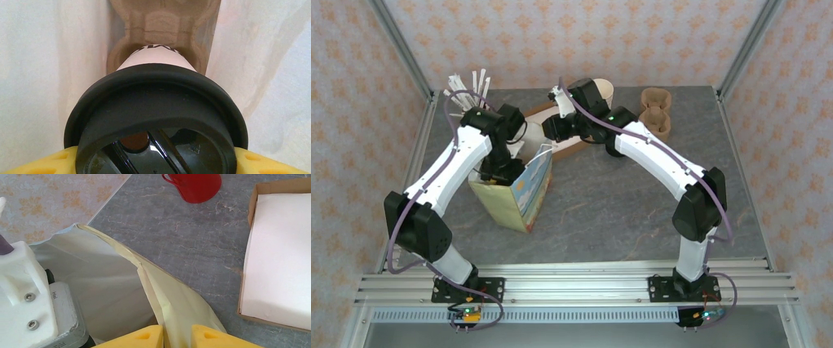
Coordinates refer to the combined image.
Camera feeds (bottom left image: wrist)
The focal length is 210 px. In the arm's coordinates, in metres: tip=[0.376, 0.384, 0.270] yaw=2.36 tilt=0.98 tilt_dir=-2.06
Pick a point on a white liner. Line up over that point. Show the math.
White liner: pixel (305, 261)
Going straight down, the gripper lands at: (177, 334)
Gap right in the image ≈ 0.098 m
Gap up in the image ≈ 0.111 m
Image right, in the arm's axes = (cos(yaw), sin(yaw)) = (cos(2.36), sin(2.36)) = (-0.710, 0.704)
Image up, in the arm's axes = (-sin(yaw), cos(yaw)) = (-0.704, -0.710)
Move = gap right × image right + gap up × image up = 0.098 × (-0.710, 0.704) + 0.111 × (-0.704, -0.710) = (-0.148, -0.010) m
Target = tip + move = (0.376, 0.384) + (-0.148, -0.010) = (0.228, 0.374) m
Distance to move = √((-0.148)² + (-0.010)²) = 0.148 m
Lined up before moving (within 0.02 m)? 0.148 ≥ 0.02, so no
